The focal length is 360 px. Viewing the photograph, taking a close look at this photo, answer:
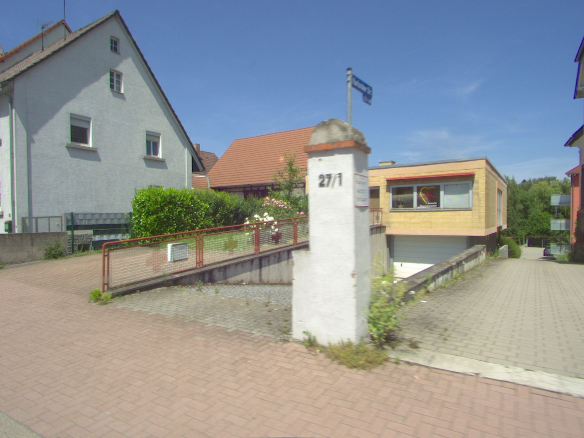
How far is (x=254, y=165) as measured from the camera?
31.8m

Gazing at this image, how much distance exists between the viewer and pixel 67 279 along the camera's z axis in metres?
8.18

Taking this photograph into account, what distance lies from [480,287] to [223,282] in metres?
6.15

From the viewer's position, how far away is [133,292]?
22.1 ft

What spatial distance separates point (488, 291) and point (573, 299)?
4.87 feet

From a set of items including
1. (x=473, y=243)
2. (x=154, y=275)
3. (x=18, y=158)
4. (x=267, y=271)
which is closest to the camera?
(x=154, y=275)

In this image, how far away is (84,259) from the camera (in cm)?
1133

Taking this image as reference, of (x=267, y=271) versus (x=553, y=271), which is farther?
(x=553, y=271)

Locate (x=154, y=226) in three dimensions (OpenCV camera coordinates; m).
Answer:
(-5.39, 0.28, 13.96)

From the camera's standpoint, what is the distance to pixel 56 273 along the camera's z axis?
9.07 m

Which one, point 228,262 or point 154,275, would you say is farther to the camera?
point 228,262

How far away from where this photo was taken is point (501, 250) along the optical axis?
2368 centimetres

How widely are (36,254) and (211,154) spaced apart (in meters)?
34.9

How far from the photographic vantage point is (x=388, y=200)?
60.1 ft

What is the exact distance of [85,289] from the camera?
7165 mm

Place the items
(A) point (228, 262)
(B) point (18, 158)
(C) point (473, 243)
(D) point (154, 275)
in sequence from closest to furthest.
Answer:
(D) point (154, 275)
(A) point (228, 262)
(B) point (18, 158)
(C) point (473, 243)

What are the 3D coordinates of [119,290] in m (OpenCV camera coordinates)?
(-3.17, 1.26, 6.51)

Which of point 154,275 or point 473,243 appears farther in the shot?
point 473,243

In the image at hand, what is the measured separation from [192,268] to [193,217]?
7.01 m

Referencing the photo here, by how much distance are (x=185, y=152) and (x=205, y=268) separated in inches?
576

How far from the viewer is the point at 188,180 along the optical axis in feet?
70.7

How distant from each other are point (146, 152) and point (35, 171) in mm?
5475

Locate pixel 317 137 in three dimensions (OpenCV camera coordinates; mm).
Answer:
(275, -868, 3992)
